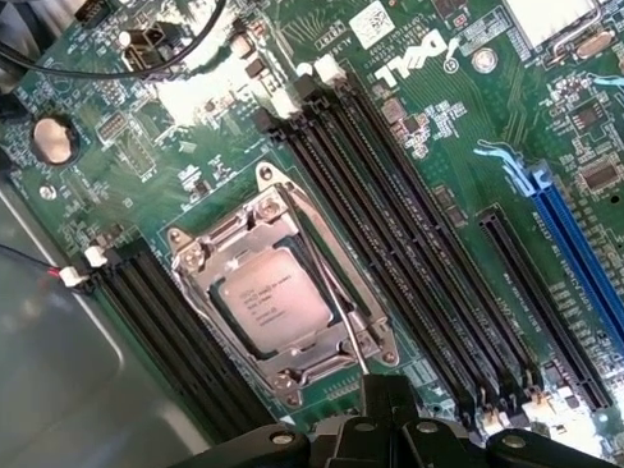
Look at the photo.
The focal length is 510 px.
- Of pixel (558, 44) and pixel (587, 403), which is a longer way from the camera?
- Pixel (587, 403)
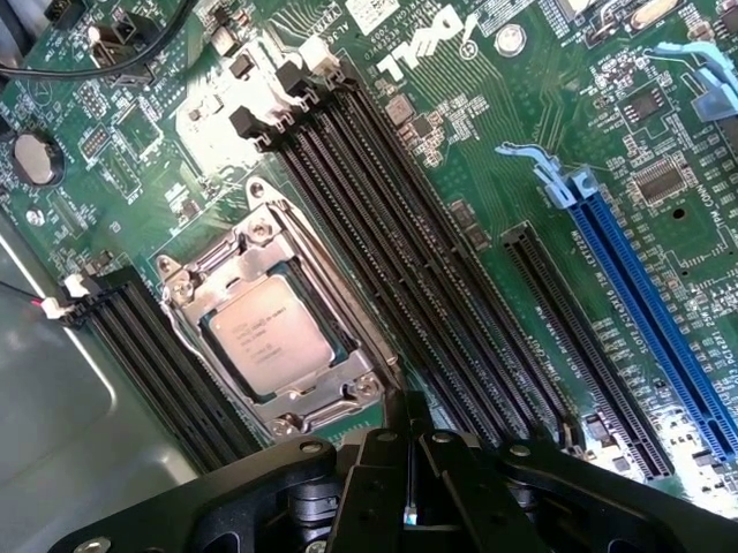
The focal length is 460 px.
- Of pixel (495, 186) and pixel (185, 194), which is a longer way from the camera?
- Pixel (185, 194)
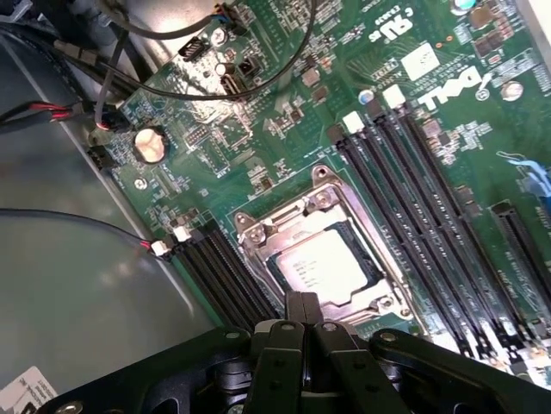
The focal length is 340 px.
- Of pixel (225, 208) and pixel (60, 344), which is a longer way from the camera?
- Pixel (225, 208)
